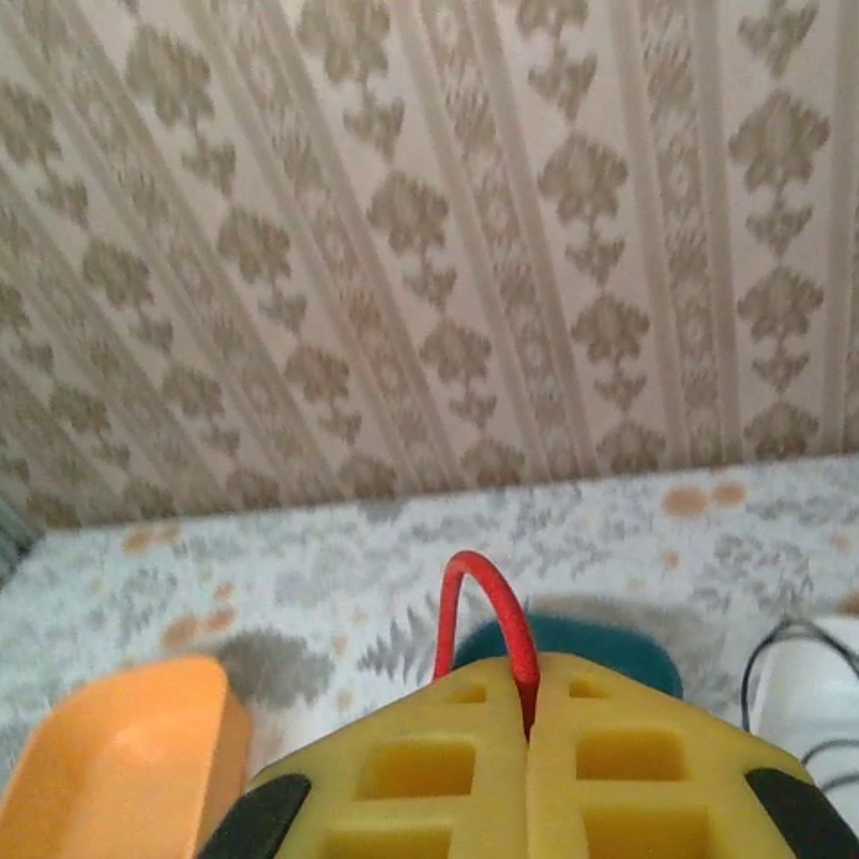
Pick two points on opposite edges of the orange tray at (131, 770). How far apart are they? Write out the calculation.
Physical size ≈ 16.9 cm
Edges: (20, 757), (246, 757)
Size in pixels = 246 - 20 = 226 px
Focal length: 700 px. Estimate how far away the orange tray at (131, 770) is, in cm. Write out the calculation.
Distance from the camera = focal length × physical size / size in pixels = 700 × 16.9 / 226 = 52.3 cm
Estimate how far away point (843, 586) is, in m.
0.542
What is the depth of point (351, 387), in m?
0.677
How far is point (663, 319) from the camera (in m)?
0.594
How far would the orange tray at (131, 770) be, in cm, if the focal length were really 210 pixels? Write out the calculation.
Distance from the camera = focal length × physical size / size in pixels = 210 × 16.9 / 226 = 15.7 cm
